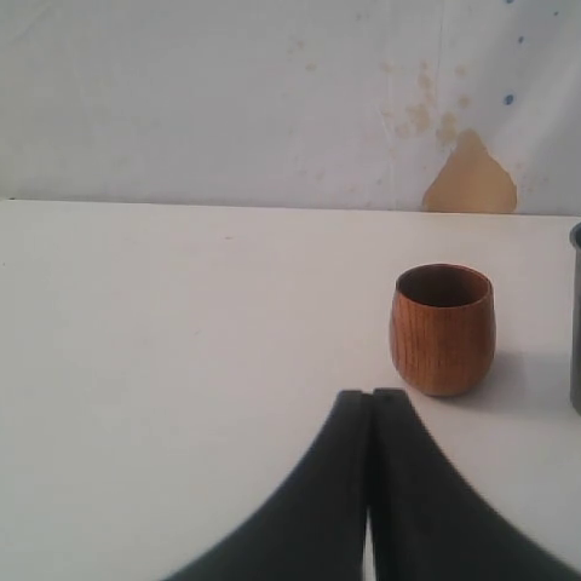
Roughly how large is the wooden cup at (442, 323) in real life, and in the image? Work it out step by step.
True span ≈ 9.3 cm
Edge pixels: (442, 264), (442, 395)
Apparent span = 395 - 264 = 131 px
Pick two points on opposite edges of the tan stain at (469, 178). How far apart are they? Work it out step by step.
True span ≈ 10.0 cm
Edge pixels: (469, 130), (469, 212)
Apparent span = 212 - 130 = 82 px
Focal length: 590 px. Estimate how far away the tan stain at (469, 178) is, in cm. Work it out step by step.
Depth = focal length · true span / apparent span = 590 · 10.0 / 82 = 72.0 cm
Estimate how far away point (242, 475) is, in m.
0.359
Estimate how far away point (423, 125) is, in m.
0.689
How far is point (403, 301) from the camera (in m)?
0.387
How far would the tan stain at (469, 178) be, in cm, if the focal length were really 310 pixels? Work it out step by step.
Depth = focal length · true span / apparent span = 310 · 10.0 / 82 = 37.8 cm
